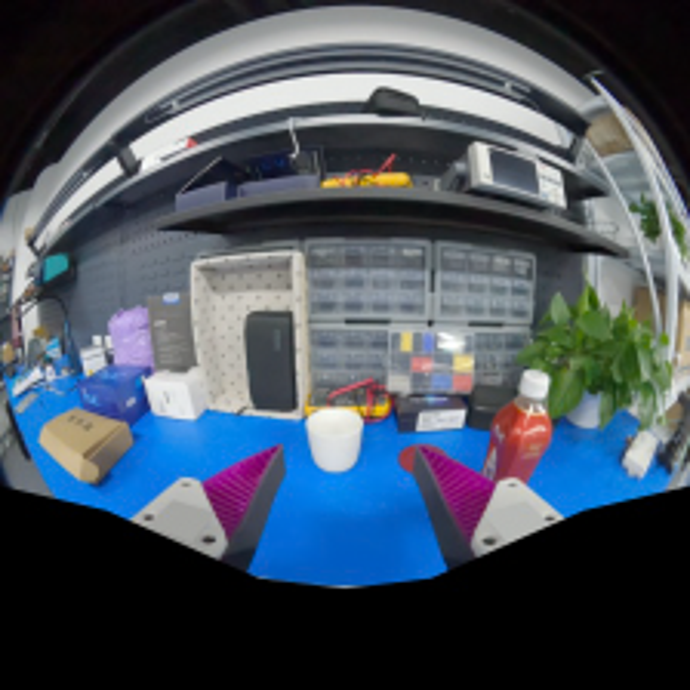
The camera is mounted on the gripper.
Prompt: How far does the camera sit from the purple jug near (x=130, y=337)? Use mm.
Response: 565 millimeters

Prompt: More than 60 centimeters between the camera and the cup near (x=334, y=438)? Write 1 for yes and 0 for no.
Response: 0

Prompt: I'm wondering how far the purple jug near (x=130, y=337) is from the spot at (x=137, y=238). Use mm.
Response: 471 millimeters

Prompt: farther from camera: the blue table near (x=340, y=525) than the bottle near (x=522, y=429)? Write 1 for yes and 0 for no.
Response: 1

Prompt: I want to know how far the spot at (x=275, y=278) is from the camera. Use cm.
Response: 57.1 centimeters

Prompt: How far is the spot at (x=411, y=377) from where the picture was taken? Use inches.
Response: 21.9 inches

